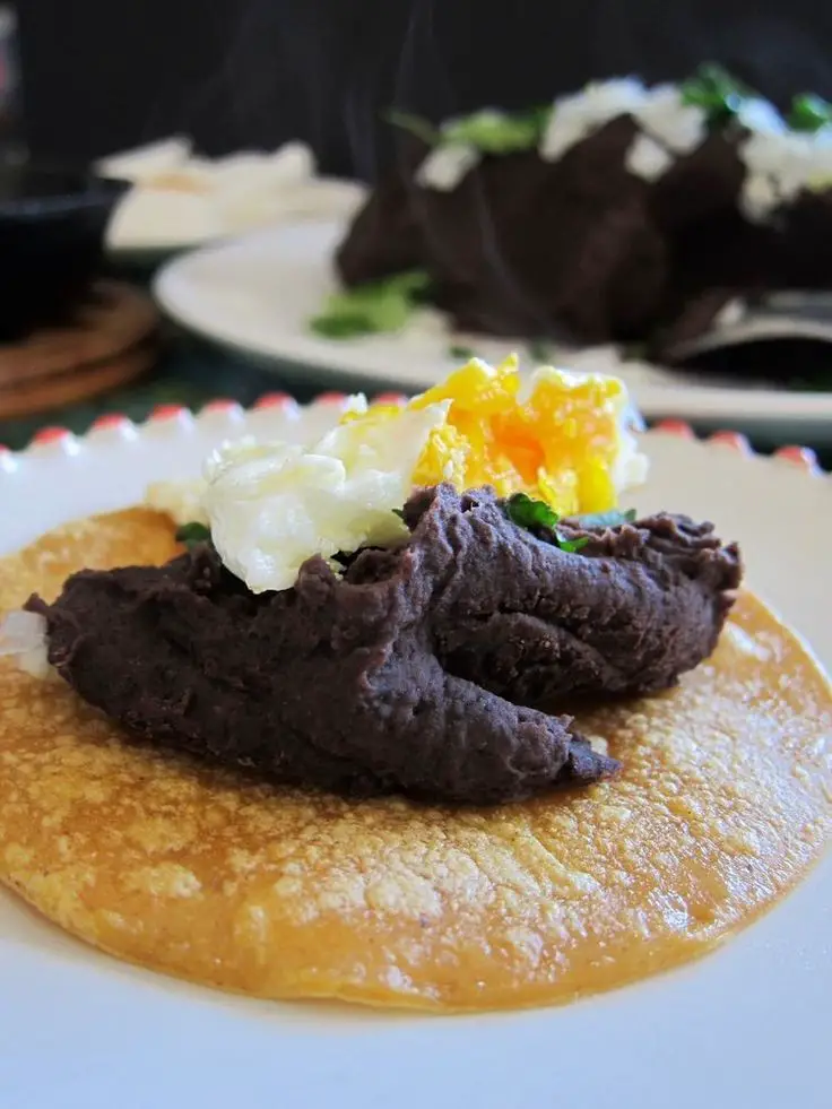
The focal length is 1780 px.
> Distance of the fried egg from the lens? Say it as you would aloud.
Twenty-five centimetres.
> Estimate depth: the egg yolk at pixel (525, 434). Say it as you would aloud.
Twenty-seven centimetres.
> Please compute the straight-line distance between the egg yolk at pixel (525, 434) and the fried egg at pixel (406, 457). Say it as you would aloud.
Two centimetres.
> Please estimate how far the surface at (71, 797) lies from the surface at (169, 659). Say it as you would aloud.
Two centimetres.
